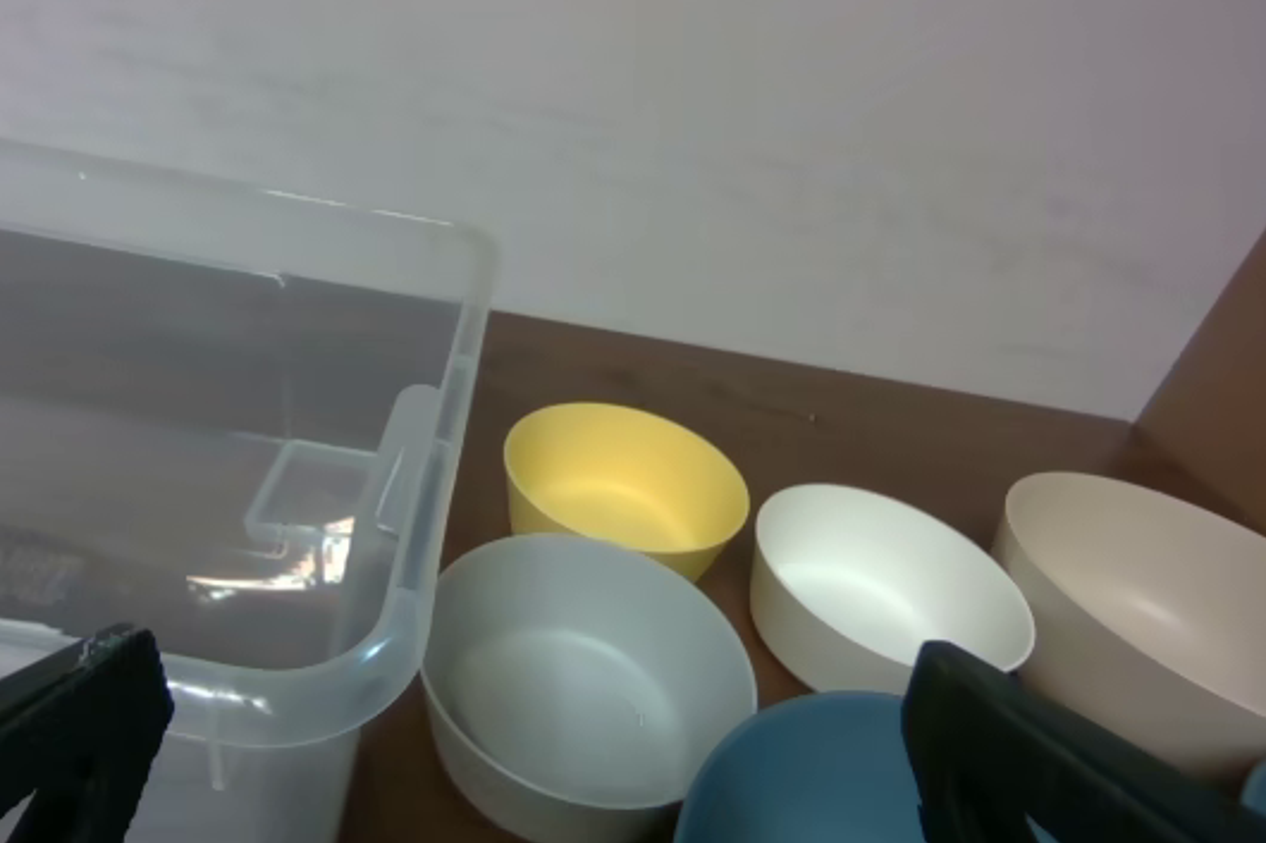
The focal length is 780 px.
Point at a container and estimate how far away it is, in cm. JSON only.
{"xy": [877, 583], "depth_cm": 38.4}
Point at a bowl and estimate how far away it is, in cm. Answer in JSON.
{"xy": [591, 691], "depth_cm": 30.3}
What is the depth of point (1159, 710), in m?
0.298
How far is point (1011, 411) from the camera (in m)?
0.611
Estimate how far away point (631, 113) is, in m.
0.525
